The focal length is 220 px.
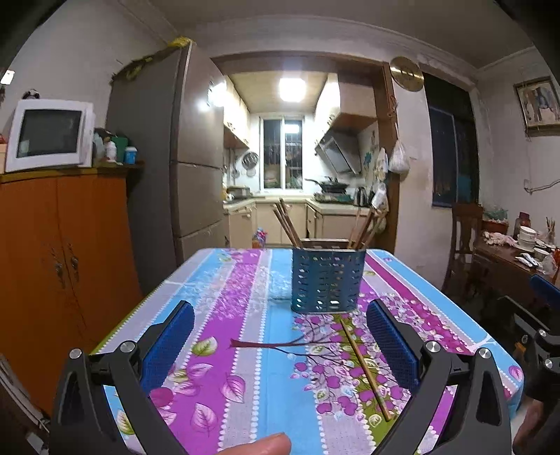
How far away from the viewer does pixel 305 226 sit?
3285 millimetres

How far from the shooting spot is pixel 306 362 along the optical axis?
29.1 centimetres

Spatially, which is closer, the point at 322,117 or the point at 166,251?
the point at 166,251

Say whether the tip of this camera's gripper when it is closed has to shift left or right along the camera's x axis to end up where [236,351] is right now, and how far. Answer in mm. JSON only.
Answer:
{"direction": "left", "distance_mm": 69}

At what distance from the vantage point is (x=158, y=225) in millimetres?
922

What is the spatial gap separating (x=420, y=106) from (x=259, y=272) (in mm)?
1858

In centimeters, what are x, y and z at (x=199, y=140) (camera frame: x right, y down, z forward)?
(-42.2, -51.8, 100.4)

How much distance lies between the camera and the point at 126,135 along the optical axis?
2.595 feet

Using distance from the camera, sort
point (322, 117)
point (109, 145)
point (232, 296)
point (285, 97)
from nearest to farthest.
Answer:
point (232, 296) < point (109, 145) < point (322, 117) < point (285, 97)

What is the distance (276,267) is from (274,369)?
410 millimetres

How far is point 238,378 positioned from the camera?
0.257m

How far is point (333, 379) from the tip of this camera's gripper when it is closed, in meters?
0.219

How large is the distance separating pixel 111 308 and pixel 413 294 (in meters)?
1.104

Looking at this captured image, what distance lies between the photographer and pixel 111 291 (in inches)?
27.54

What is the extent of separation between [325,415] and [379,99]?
205.8cm

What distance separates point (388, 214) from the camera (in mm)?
1566

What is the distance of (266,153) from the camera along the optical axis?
3597 millimetres

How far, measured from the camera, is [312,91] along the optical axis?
95.34 inches

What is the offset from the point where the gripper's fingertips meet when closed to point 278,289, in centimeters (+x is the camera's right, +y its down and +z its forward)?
(-0.1, 9.3, 39.5)

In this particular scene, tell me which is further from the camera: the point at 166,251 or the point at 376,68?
the point at 376,68

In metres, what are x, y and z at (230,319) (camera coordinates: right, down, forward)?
(-0.096, 0.161, 0.404)

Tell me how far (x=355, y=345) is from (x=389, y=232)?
1.490 m

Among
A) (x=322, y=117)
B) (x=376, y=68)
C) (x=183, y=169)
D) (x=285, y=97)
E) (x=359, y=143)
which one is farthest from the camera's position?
(x=285, y=97)

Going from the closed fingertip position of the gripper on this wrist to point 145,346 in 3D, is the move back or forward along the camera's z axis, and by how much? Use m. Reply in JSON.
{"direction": "back", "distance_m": 0.062}

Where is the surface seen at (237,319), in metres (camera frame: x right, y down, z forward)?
(-0.083, 0.161, 0.401)

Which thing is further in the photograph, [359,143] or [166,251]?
[359,143]

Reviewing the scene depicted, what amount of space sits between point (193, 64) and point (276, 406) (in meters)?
1.314
